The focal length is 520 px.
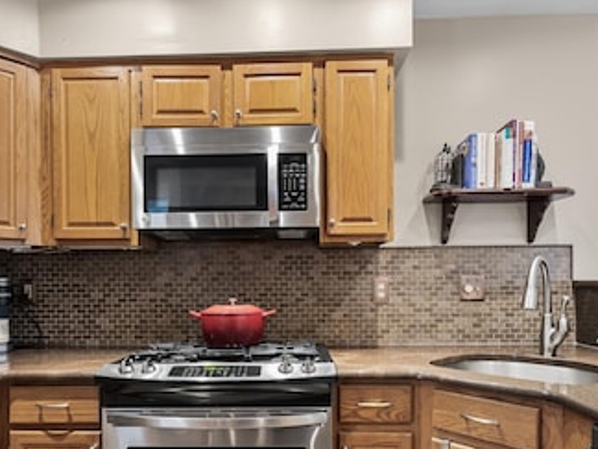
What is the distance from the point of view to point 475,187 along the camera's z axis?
2.26 meters

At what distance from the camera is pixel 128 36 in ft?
7.28

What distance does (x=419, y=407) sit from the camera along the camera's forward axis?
181cm

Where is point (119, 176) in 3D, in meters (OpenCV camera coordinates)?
(-0.74, -0.19, 2.17)

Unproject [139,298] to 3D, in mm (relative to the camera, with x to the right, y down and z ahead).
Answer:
(-761, 360, 2431)

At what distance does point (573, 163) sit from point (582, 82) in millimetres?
382

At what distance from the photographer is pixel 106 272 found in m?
2.45

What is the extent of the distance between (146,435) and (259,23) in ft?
5.41

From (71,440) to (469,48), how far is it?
2.40 meters

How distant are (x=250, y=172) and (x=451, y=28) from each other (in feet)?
4.11

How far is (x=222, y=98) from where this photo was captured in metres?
2.23

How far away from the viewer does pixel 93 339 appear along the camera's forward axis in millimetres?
2407

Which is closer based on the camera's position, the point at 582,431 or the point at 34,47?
the point at 582,431

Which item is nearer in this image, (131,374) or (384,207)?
(131,374)

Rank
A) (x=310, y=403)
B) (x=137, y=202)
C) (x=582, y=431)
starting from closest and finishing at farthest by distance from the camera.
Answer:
(x=582, y=431)
(x=310, y=403)
(x=137, y=202)

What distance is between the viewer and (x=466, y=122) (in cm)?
255

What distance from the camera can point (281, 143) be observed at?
2.11 m

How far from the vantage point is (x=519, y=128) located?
2.29 metres

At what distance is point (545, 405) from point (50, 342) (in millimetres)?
2106

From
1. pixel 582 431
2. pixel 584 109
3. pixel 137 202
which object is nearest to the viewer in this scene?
pixel 582 431

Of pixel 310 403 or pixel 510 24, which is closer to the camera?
pixel 310 403

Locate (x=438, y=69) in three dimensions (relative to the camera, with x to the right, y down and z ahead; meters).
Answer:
(0.65, -0.71, 2.58)

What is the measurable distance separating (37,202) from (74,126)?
35 cm
